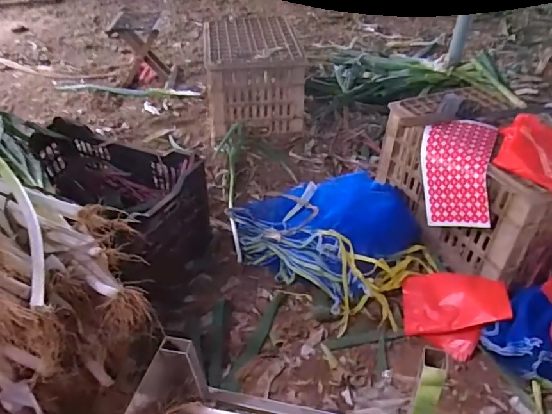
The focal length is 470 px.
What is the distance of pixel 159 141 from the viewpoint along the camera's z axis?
167.9cm

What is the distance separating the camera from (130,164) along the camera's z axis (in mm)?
1205

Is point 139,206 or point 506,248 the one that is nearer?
point 506,248

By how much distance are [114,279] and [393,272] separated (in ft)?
1.995

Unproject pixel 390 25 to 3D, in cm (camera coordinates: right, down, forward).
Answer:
(67.3, -105.9, 272.4)

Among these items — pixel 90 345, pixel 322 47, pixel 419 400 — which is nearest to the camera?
pixel 419 400

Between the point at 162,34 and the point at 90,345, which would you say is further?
the point at 162,34

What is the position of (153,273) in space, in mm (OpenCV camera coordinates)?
(-287, 157, 1090)

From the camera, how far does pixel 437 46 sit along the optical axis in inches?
93.92

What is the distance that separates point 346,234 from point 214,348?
0.401 meters

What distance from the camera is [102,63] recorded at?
221.5cm

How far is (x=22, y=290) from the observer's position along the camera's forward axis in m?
0.738

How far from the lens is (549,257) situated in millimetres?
1081

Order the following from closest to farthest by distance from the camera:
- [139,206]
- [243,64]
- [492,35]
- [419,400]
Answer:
[419,400]
[139,206]
[243,64]
[492,35]

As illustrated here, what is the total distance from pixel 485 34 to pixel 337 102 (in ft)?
4.192

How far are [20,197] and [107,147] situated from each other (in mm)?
419

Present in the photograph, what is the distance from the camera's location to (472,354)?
3.267ft

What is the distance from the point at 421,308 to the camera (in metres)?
1.033

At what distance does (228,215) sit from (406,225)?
0.489 meters

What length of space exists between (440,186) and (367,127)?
69.5cm

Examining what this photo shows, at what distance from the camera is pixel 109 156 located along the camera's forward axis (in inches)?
48.89

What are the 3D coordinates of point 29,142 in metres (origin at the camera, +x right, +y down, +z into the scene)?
(-0.616, -0.161, 1.161)

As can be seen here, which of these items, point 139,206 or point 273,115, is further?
point 273,115
